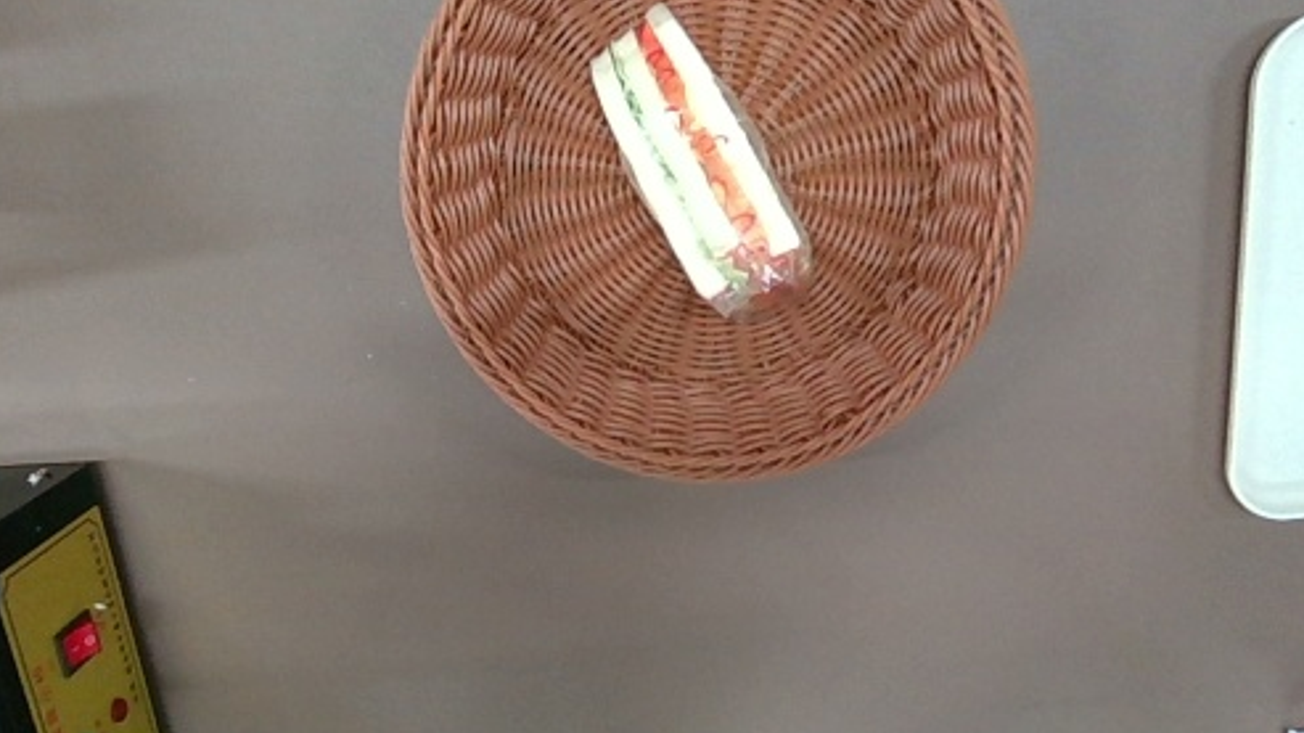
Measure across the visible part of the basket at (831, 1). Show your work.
Physical size ≈ 28.7 cm
Edges: (438, 16), (998, 296)
Apparent size = √((998 - 438)² + (296 - 16)²) = 626 px
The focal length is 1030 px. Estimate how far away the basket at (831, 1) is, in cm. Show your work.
Depth = focal length × physical size / apparent size = 1030 × 28.7 / 626 = 47.2 cm
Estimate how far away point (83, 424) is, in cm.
58.3
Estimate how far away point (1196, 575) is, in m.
0.589
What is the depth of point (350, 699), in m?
0.636
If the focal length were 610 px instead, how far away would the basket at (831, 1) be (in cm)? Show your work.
Depth = focal length × physical size / apparent size = 610 × 28.7 / 626 = 28.0 cm
